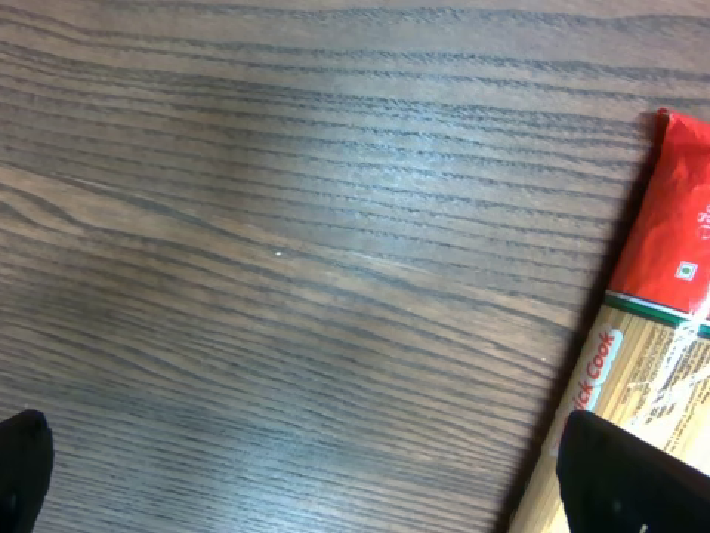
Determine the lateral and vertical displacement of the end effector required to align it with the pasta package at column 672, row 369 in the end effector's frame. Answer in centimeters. right: 13.1 centimeters, down: 3.3 centimeters
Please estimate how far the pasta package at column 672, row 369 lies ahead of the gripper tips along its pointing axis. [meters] about 0.063 meters
